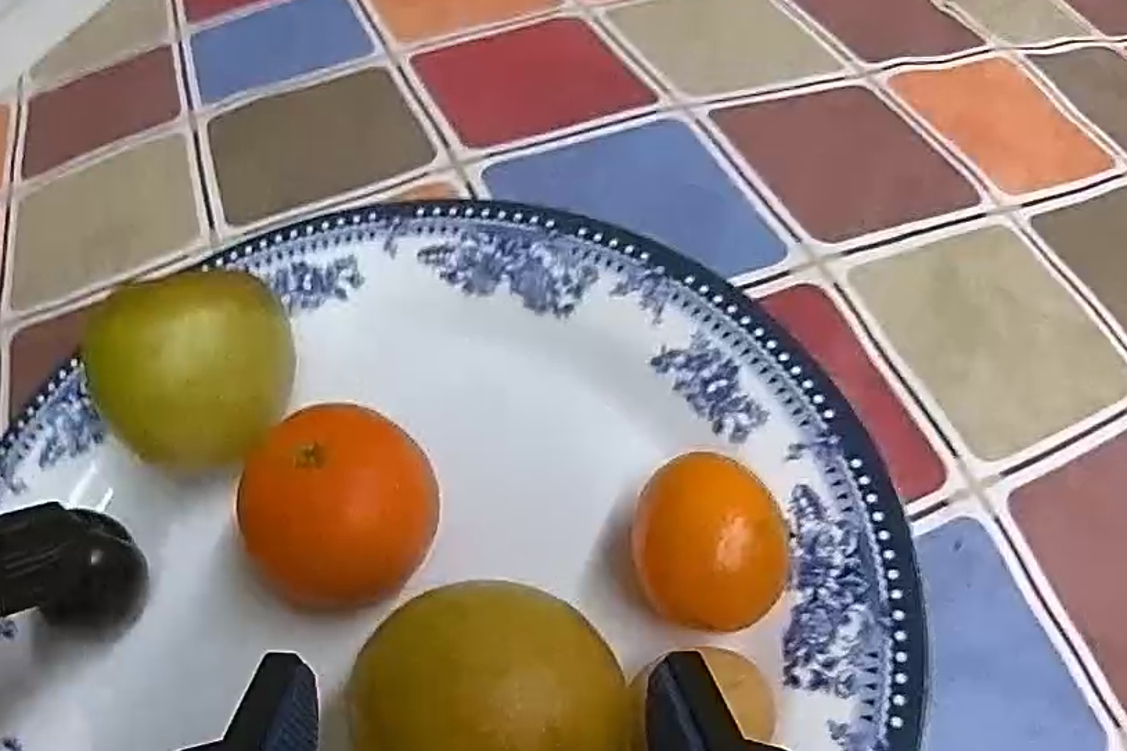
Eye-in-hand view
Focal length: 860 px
Q1. The orange located at 332,493 less wide than 2.6 centimetres? (yes/no)
A1. No.

